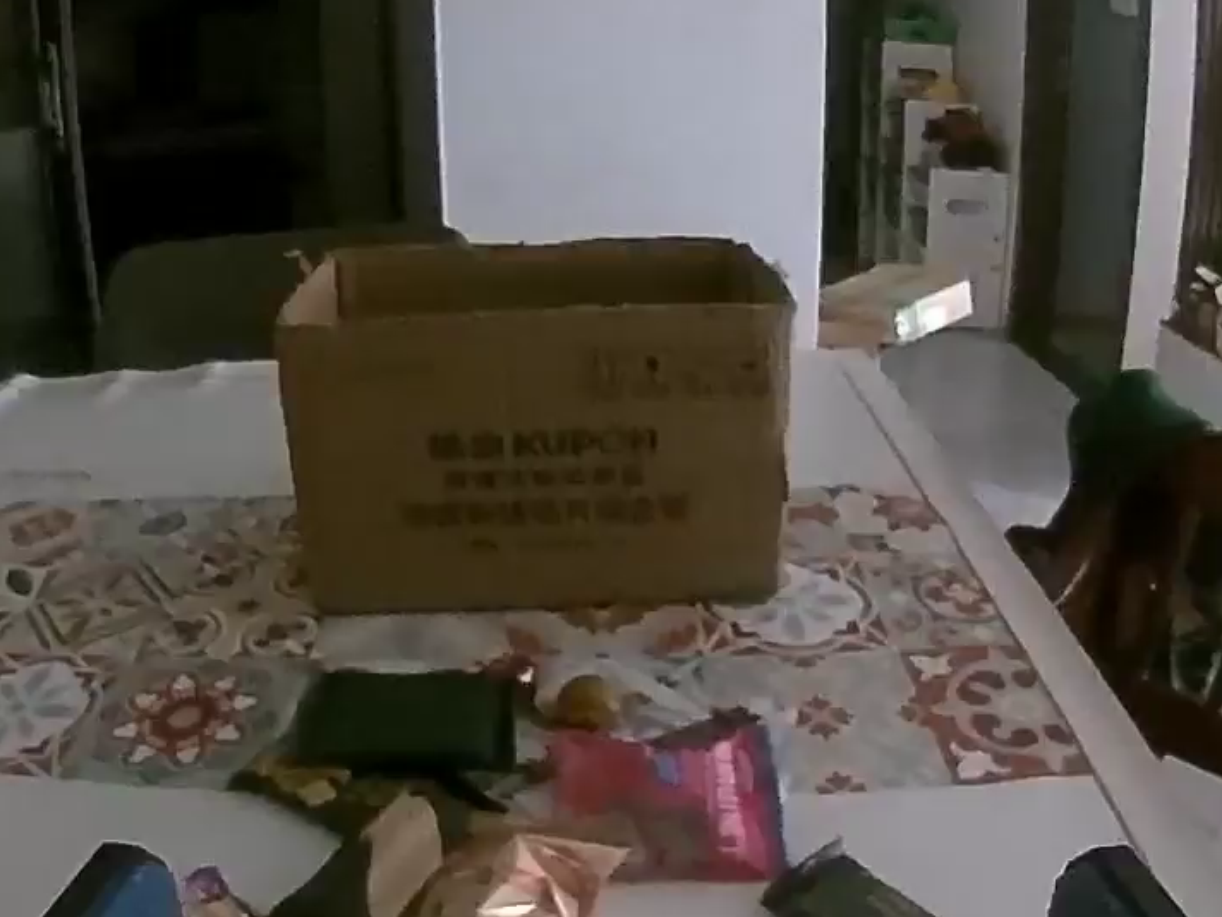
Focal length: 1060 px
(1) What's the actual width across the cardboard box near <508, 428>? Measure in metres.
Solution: 0.227 metres
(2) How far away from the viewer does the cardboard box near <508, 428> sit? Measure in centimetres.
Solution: 47.0 centimetres
